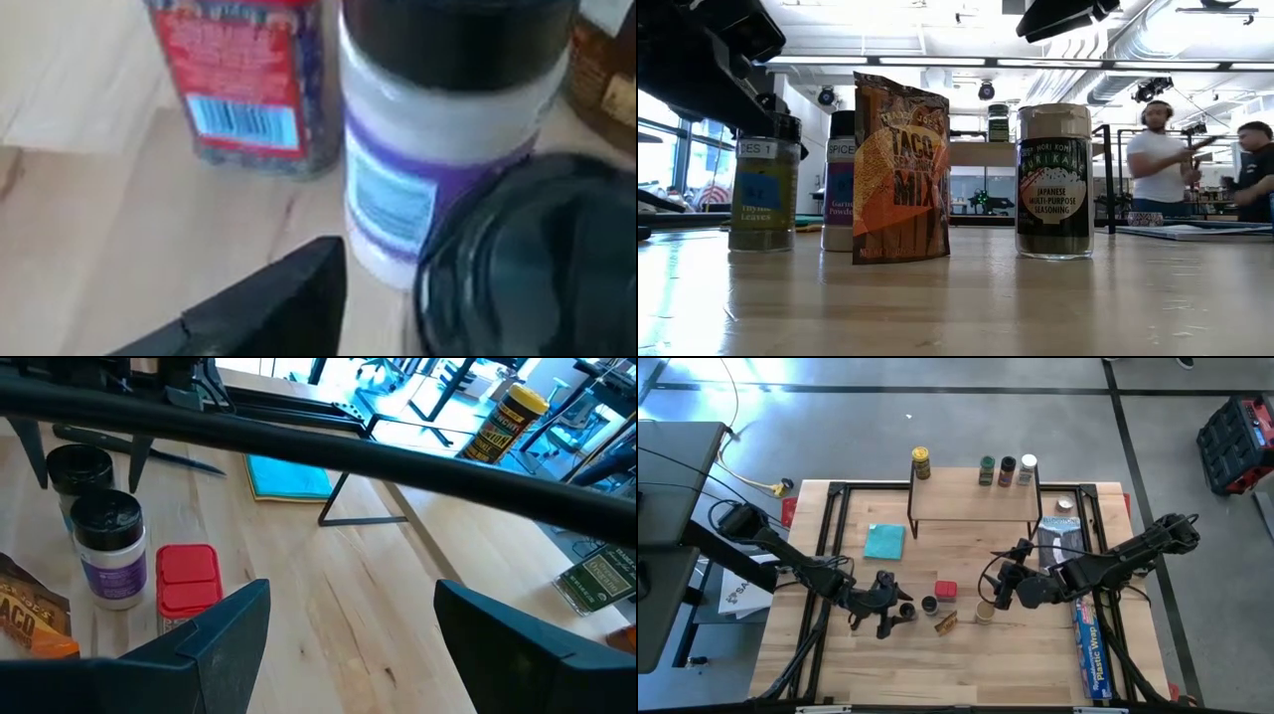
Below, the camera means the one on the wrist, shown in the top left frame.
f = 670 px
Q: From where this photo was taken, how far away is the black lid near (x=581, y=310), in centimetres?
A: about 8.0 cm
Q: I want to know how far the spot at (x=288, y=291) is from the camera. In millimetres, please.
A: about 86 mm
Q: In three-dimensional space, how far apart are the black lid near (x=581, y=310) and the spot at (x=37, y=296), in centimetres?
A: about 16.3 cm
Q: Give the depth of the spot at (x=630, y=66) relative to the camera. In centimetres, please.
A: about 17.9 cm
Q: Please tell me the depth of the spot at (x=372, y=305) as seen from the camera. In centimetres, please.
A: about 19.1 cm
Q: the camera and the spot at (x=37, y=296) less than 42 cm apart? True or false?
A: true
